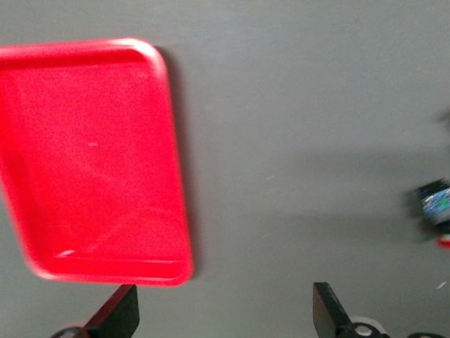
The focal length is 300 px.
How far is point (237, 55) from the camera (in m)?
0.343
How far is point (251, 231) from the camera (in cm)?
41.8
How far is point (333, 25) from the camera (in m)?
0.319
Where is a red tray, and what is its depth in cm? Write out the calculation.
Pixel: (88, 155)
Edges: (83, 41), (99, 282)
Size in the image = √((99 − 83)² + (282 − 41)²) = 242 px
True size ≈ 33.4 cm
Depth = focal length × true size / size in the image = 300 × 33.4 / 242 = 41.4 cm
